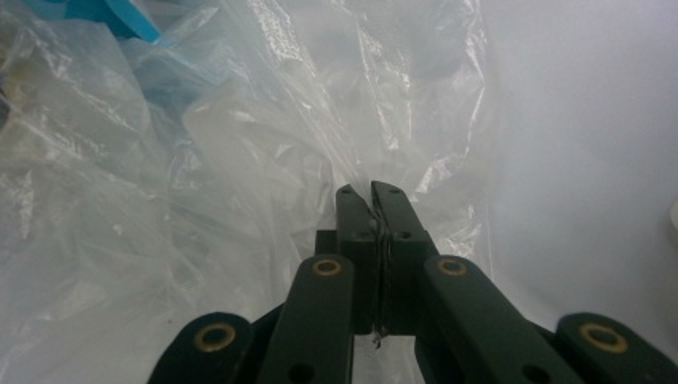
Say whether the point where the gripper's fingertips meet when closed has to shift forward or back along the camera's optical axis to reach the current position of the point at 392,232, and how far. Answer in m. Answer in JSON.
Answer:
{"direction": "back", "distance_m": 0.031}

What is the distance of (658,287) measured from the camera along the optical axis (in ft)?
0.345

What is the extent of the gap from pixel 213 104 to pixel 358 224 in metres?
0.090

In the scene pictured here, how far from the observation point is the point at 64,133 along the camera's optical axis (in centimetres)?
13.7

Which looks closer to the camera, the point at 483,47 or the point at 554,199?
the point at 554,199

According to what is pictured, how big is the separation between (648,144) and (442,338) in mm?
124

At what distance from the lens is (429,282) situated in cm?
6.8

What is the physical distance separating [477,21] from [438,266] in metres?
0.137

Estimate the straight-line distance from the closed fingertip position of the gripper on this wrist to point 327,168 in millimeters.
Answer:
23

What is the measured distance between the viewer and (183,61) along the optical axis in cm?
15.3

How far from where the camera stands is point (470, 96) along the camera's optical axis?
131mm

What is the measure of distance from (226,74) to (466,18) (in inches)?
4.45

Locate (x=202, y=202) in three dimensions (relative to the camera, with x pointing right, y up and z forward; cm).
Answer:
(-4.9, -0.4, 12.6)

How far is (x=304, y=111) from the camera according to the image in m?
0.141

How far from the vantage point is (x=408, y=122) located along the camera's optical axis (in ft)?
0.427

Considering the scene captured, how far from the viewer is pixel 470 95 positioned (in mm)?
131

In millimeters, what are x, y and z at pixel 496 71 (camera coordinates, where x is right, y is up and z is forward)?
(65, 50, 143)

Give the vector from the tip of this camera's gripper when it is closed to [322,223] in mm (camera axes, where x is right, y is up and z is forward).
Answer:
(-14, -4, 5)

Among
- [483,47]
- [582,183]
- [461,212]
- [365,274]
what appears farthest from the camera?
[483,47]

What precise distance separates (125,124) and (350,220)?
0.355ft

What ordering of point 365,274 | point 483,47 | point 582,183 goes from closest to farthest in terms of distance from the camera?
point 365,274 < point 582,183 < point 483,47

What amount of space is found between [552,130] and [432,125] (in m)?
0.048

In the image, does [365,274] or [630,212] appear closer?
[365,274]

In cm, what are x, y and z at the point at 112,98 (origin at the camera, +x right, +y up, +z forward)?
(-9.5, 3.9, 14.5)

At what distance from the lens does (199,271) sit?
4.70 inches

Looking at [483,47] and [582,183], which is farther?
[483,47]

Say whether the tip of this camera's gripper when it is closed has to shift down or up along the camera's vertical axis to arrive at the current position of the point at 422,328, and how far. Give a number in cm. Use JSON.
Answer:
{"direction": "down", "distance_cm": 2.2}
